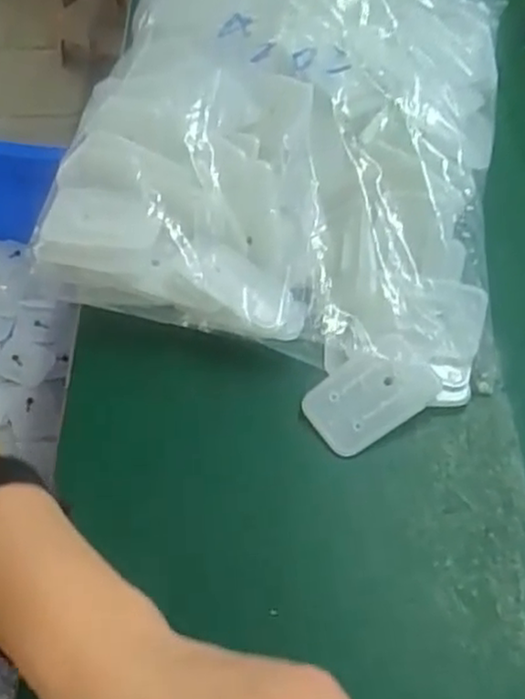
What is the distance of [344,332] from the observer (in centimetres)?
38.6

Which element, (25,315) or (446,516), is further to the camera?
(25,315)

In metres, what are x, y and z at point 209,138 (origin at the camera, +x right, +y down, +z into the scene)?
(-0.031, -0.121, 0.401)

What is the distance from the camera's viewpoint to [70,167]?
0.42 metres

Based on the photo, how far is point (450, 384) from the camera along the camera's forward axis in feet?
1.25

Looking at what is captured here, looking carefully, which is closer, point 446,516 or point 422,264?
point 446,516

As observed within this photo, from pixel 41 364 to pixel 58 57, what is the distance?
1242 millimetres

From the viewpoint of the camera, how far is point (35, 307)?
28.60 inches

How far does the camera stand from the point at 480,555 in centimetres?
33.9

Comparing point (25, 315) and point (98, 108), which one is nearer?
point (98, 108)

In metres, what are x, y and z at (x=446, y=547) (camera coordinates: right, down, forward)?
(0.089, 0.096, 0.342)

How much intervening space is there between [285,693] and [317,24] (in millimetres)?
375

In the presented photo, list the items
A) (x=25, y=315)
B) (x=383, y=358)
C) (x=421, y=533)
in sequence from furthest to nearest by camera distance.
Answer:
(x=25, y=315) → (x=383, y=358) → (x=421, y=533)

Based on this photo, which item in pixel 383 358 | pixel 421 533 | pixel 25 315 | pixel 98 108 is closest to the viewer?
pixel 421 533

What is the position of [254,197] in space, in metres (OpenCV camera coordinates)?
(-0.005, -0.089, 0.414)

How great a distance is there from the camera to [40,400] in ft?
2.19

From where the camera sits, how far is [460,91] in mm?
435

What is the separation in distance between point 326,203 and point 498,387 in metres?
0.14

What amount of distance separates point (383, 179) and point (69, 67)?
1.49 meters

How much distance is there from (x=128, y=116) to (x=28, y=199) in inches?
13.30

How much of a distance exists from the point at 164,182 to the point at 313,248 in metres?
0.09

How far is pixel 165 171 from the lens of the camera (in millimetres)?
397

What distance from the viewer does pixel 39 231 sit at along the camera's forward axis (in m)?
0.40
